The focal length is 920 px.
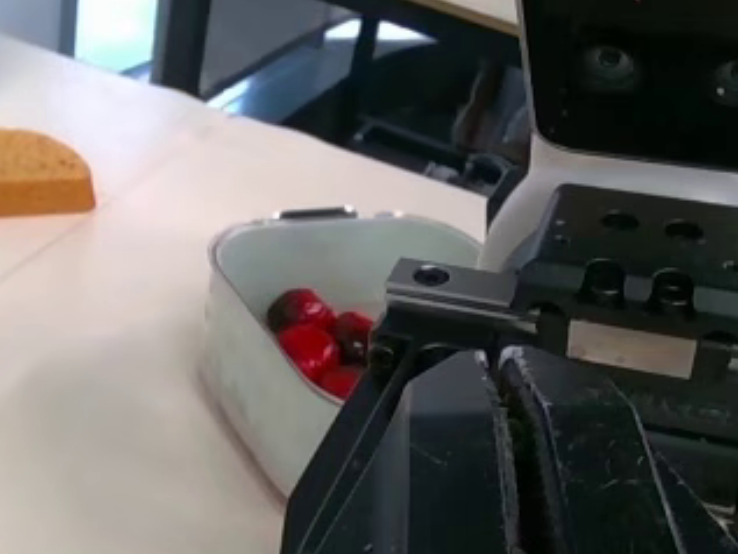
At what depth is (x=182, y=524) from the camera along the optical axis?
1.192ft

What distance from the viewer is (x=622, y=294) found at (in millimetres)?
126

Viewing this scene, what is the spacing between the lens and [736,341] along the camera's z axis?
12.0cm

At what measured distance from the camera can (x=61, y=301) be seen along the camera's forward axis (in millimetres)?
481

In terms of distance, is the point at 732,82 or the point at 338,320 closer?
the point at 732,82

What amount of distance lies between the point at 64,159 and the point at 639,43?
0.501 m

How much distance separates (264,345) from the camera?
36.3cm

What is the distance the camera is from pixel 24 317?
0.463 meters

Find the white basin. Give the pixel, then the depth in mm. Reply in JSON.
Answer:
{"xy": [243, 306], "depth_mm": 375}

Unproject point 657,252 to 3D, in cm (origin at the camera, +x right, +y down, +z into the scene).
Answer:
(4.2, -0.3, 13.1)

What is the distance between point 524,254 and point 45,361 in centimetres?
34.2

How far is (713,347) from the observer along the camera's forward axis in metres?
0.121

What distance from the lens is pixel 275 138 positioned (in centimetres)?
73.8

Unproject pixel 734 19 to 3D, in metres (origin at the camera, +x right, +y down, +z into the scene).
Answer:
(0.045, -0.031, 0.112)

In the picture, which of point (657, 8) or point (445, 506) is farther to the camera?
point (657, 8)

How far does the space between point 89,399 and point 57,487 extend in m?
0.055

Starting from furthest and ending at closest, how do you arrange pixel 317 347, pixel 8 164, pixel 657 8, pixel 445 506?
pixel 8 164
pixel 317 347
pixel 657 8
pixel 445 506

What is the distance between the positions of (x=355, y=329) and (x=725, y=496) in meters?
0.316
